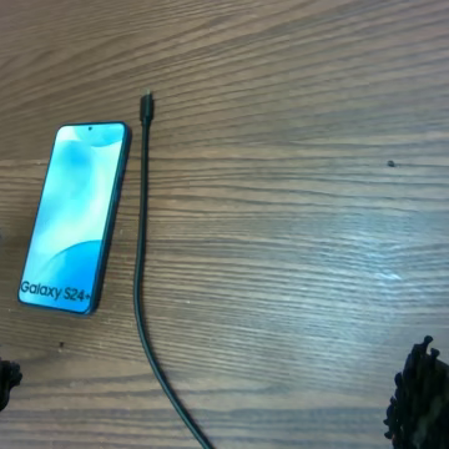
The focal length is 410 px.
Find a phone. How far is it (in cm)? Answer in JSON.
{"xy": [75, 220], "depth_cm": 32.5}
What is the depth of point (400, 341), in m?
0.23
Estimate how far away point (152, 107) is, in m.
0.34
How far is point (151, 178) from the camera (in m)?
0.32
